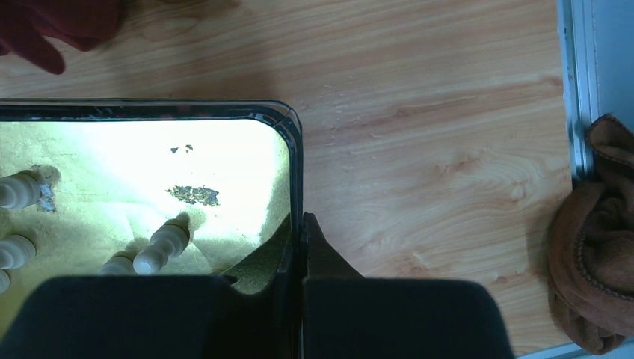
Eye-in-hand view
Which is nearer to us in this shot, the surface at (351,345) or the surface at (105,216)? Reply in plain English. In the comparison between the surface at (351,345) and the surface at (105,216), the closer to the camera is the surface at (351,345).
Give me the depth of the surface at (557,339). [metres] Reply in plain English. The distance from the camera to the surface at (557,339) comes out to 0.315 m.
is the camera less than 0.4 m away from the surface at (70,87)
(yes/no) yes
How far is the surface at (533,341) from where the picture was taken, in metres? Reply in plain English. Relative to the camera, the surface at (533,341) sits at a depth of 0.313 m.
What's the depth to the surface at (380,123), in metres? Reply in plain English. The depth of the surface at (380,123) is 0.270 m.
